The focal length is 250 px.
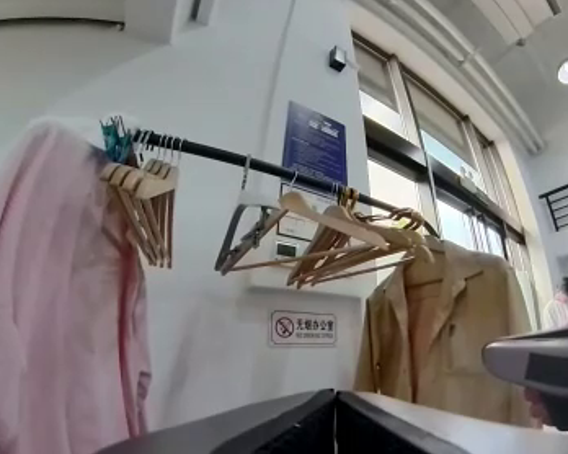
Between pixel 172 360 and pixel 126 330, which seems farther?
pixel 172 360

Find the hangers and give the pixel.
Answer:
[335,232]

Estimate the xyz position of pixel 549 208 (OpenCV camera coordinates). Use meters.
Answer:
(4.702, -0.585, 2.949)

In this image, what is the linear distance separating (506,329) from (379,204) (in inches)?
18.19

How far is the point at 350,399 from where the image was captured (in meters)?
0.084

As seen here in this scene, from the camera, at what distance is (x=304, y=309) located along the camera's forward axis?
0.807 metres

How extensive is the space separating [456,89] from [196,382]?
16.143 ft

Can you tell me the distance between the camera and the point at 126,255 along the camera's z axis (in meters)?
0.475

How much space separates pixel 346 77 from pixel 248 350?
163.7cm

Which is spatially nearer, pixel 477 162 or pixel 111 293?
pixel 111 293

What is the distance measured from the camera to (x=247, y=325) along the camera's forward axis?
2.362 ft

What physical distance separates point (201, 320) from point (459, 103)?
4.951m

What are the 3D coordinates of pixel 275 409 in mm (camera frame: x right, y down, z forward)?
(-6, 71, 82)

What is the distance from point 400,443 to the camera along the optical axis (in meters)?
0.053

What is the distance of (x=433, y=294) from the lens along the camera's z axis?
1.912 feet

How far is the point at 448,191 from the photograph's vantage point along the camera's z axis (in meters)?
2.158

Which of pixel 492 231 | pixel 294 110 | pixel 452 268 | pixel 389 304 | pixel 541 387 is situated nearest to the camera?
pixel 541 387

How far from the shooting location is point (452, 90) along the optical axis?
3.353 m
